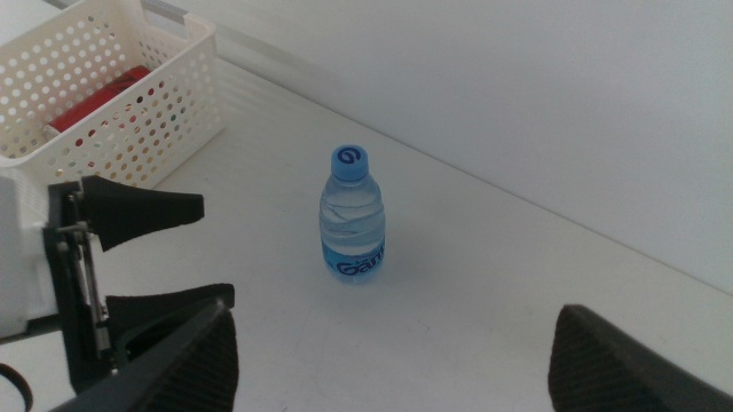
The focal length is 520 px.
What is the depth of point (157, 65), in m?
0.699
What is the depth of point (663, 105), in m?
0.456
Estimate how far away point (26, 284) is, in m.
0.253
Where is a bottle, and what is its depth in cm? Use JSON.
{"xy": [352, 207], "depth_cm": 45.9}
